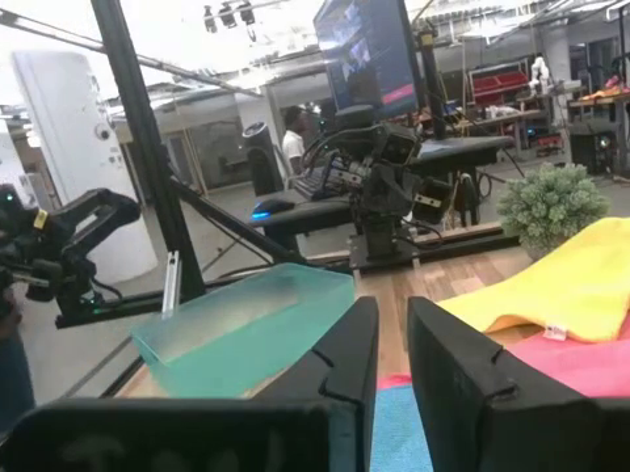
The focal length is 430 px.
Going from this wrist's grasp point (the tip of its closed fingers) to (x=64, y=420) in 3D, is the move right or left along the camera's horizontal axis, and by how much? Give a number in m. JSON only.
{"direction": "left", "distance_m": 0.041}

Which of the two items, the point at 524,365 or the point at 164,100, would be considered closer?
the point at 524,365

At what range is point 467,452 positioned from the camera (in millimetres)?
65

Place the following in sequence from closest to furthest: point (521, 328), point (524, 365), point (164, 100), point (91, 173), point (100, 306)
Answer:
point (524, 365), point (521, 328), point (100, 306), point (91, 173), point (164, 100)

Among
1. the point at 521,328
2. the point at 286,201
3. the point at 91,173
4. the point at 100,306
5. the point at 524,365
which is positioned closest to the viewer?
the point at 524,365

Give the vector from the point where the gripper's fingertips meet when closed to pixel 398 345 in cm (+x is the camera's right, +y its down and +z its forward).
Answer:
(7.9, 11.0, 39.0)

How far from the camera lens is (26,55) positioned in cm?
378.8

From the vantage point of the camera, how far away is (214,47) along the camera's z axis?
15.082 feet

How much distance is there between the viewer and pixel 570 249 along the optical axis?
0.54 m

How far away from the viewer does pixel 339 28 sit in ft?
4.19

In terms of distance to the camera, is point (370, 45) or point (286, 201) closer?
point (370, 45)

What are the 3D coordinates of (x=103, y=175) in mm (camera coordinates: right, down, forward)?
(-1999, -579, 4222)

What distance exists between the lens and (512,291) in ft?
1.75

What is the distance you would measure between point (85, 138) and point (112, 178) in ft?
1.38

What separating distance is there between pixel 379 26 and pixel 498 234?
596 millimetres

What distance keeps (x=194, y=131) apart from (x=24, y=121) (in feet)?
4.83

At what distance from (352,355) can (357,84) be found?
1243 millimetres

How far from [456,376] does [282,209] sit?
1.15 metres

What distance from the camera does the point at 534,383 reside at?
0.06m

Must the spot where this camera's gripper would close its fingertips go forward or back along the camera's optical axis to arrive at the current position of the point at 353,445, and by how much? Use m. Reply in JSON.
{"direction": "back", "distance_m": 0.054}

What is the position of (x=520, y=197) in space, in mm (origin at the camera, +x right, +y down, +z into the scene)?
(297, -56, 595)

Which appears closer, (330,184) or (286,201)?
(330,184)

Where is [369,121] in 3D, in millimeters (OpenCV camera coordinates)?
(80, -166, 615)

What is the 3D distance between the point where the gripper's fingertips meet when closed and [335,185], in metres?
0.47

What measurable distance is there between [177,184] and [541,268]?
2.004 ft

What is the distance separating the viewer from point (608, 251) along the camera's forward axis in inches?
20.79

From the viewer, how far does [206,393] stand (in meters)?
0.48
